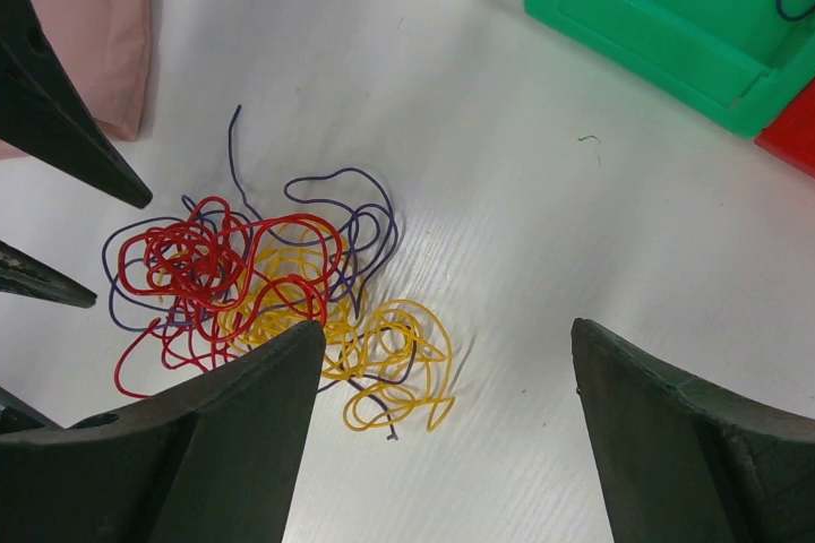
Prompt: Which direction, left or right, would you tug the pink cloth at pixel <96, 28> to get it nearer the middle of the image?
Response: right

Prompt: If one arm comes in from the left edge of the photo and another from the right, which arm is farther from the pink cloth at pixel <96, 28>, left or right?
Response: right

